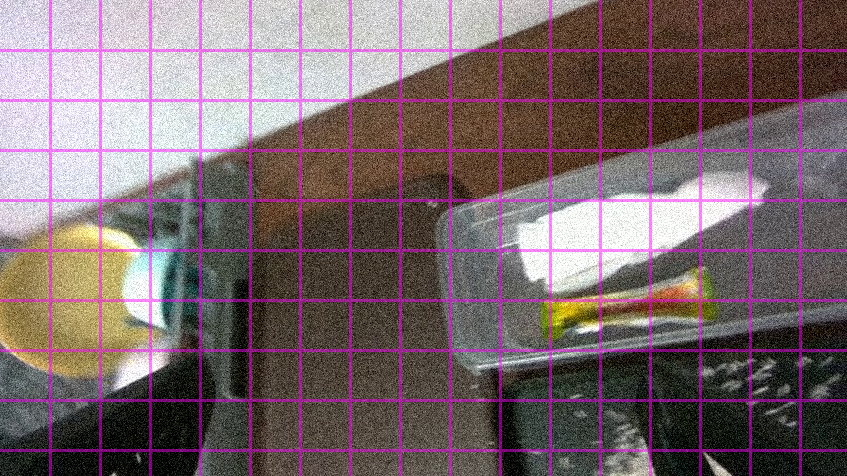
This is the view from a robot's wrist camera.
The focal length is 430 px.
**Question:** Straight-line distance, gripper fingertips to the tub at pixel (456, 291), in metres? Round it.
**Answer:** 0.26 meters

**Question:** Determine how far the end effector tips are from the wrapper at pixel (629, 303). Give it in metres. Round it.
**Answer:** 0.31 meters

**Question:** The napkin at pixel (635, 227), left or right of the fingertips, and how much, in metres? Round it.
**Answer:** 0.18 meters to the right

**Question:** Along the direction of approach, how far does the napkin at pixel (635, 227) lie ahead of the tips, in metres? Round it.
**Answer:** 0.26 meters

